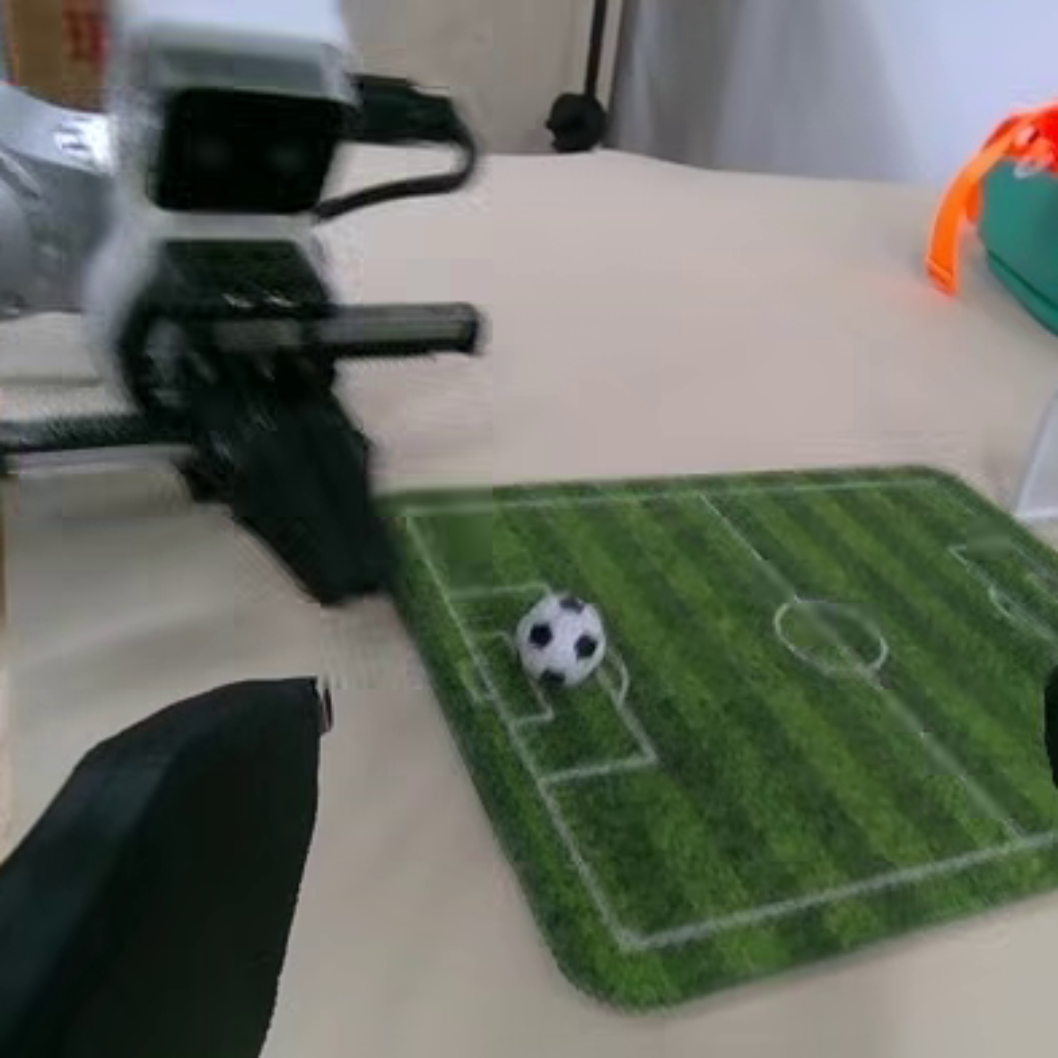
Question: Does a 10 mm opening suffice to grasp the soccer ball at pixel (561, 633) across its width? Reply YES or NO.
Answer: NO

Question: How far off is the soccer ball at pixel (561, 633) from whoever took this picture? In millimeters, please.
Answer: Approximately 256 mm

